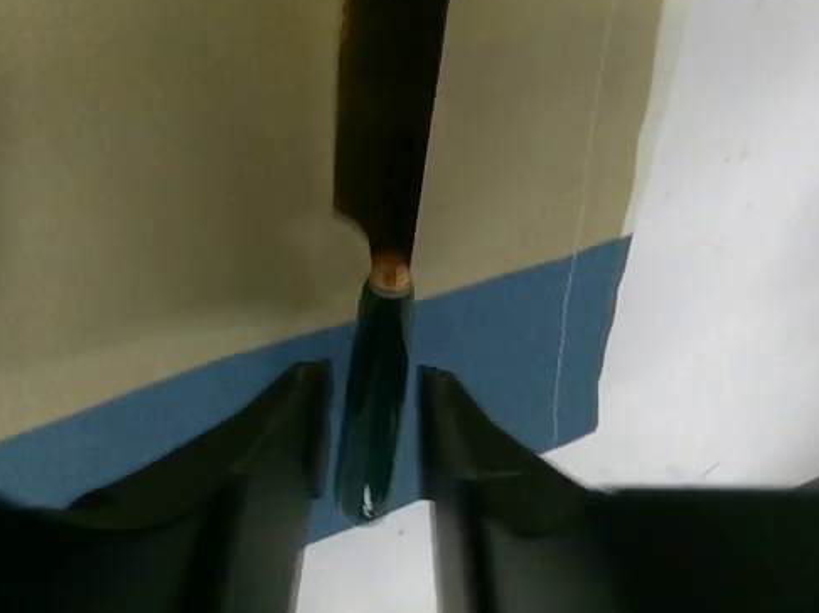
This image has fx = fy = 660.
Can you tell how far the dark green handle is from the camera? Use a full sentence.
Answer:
From where the picture was taken, the dark green handle is about 16.3 cm away.
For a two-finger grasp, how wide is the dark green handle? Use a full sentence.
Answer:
The breadth of the dark green handle is about 1.4 cm.
